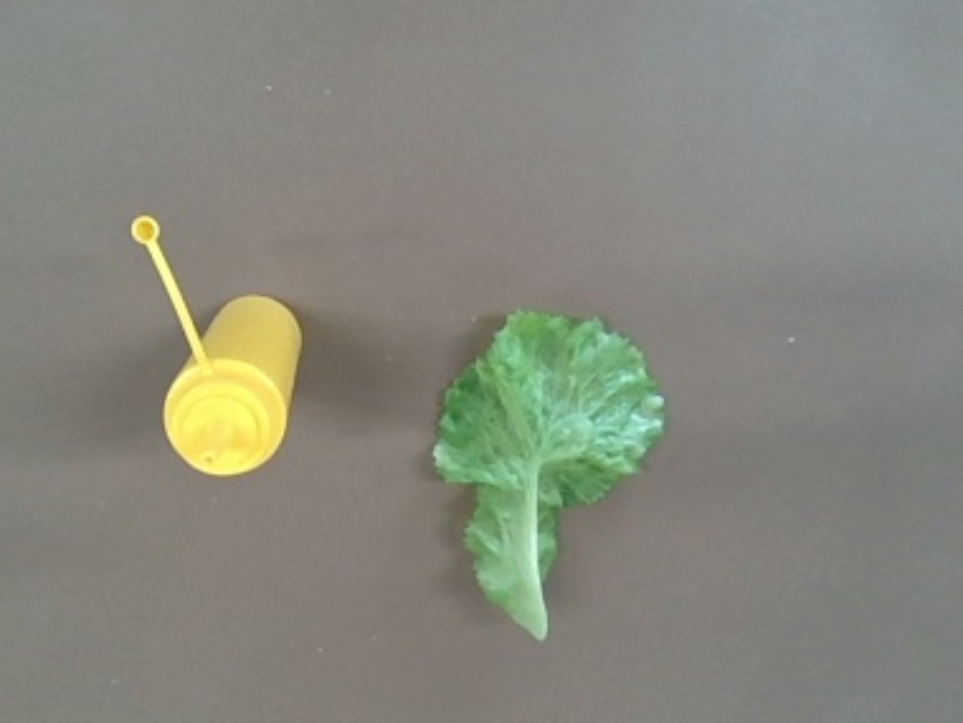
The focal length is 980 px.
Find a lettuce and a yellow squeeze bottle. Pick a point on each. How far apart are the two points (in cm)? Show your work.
Lettuce: pixel (556, 414), depth ≈ 51.3 cm
Yellow squeeze bottle: pixel (229, 397), depth ≈ 36.7 cm
Gap in the image plane ≈ 14.5 cm
Depth gap = 51.3 - 36.7 = 14.6 cm
Straight-line distance = √(gap in the image plane² + depth gap²) = √(14.5² + 14.6²) = 20.6 cm
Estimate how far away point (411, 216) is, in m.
0.500
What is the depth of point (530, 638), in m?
0.574
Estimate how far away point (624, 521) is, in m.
0.556
